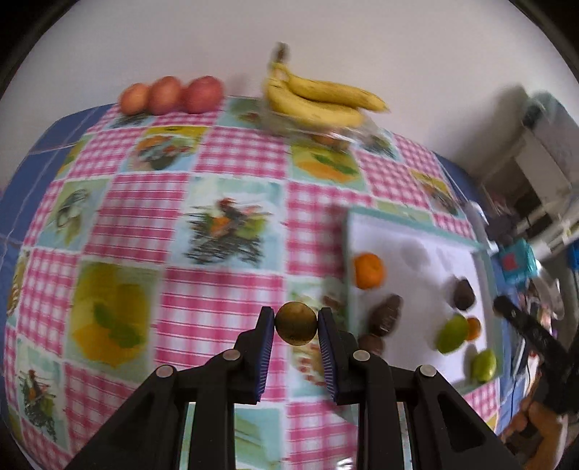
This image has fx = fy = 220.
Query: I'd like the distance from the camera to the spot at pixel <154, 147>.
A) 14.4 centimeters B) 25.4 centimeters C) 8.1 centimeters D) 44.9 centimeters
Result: B
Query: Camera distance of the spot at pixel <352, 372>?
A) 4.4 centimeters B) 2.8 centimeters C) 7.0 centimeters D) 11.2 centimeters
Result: C
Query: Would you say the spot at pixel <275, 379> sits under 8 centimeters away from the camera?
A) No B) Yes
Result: A
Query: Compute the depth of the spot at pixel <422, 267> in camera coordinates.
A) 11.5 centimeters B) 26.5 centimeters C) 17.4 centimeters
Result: B
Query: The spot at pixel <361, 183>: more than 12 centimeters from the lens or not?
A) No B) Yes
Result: B
